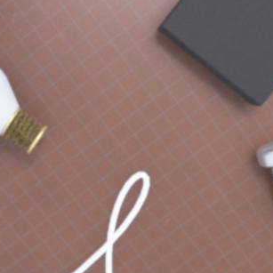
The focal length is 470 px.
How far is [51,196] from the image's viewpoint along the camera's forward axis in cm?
38.5

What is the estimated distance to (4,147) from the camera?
376mm

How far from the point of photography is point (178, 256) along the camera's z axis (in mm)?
404

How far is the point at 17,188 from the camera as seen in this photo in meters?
0.381

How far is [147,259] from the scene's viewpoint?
40.2 centimetres

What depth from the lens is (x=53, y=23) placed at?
36.7 centimetres

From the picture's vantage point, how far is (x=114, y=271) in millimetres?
400

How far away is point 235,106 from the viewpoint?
0.392 m

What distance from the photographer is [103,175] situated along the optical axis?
0.388 meters
